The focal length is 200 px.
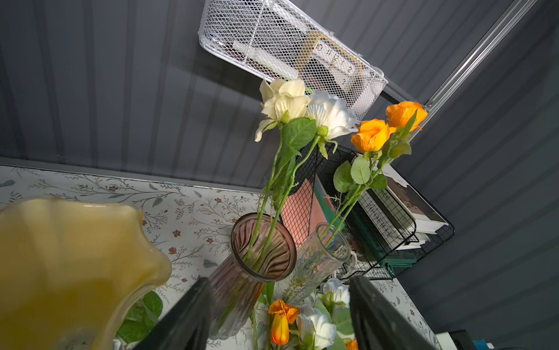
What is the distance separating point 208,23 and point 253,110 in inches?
8.97

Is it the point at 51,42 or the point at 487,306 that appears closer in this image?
the point at 51,42

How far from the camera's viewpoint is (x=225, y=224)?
523mm

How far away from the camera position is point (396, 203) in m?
0.522

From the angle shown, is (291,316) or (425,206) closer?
(291,316)

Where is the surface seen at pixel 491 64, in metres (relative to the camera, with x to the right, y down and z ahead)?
(0.641, -0.313, 0.589)

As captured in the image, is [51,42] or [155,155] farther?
[155,155]

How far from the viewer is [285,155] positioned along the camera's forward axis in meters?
0.264

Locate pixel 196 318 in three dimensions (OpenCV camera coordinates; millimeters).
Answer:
(-33, 54, 78)

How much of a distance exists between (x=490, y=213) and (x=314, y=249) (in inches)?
22.18

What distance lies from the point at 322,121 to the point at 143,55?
374mm

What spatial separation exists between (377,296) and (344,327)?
0.410 m

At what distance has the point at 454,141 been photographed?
0.637m

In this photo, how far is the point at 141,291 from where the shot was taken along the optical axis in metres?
0.161

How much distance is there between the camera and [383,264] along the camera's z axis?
540 mm

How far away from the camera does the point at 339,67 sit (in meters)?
0.419

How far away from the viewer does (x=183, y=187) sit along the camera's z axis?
547mm
